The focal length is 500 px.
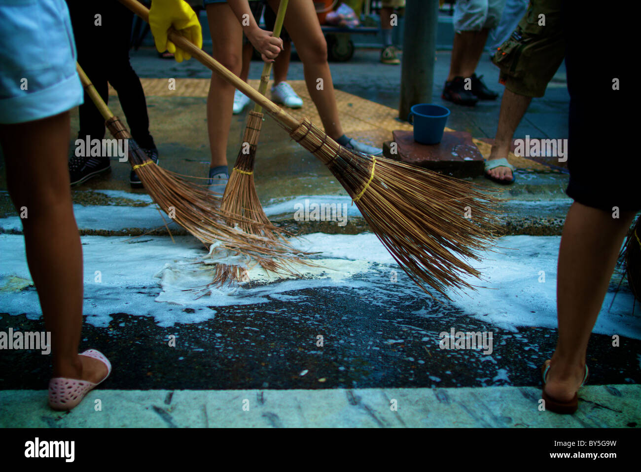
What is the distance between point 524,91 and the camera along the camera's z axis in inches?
105

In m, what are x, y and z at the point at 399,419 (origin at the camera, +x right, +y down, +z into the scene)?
(0.20, 0.47, 1.28)

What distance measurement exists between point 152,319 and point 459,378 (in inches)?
39.1

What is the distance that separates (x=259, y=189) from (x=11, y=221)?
117cm

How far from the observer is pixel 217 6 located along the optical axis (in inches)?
90.3

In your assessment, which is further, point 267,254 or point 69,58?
point 267,254

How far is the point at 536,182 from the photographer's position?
2.74m

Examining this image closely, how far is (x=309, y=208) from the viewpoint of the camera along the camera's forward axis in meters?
2.48

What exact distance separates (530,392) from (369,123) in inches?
96.3

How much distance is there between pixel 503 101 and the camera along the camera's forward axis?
9.18 ft

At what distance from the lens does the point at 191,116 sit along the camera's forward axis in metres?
3.62

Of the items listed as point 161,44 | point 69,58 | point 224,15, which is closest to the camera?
point 69,58

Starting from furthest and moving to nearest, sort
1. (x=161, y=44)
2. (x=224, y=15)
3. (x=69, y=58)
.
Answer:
(x=224, y=15), (x=161, y=44), (x=69, y=58)

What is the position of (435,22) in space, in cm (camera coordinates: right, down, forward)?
(75, -139, 328)

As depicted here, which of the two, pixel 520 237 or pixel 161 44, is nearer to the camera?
pixel 161 44

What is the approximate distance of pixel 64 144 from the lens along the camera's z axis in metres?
1.13

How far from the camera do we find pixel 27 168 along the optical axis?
1.06 metres

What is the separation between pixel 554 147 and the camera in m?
3.24

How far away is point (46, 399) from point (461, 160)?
2.18m

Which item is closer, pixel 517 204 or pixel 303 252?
pixel 303 252

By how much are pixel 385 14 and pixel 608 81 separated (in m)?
4.86

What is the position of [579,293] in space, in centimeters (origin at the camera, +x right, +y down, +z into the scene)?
(63, 14, 123)

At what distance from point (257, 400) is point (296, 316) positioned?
1.35 feet
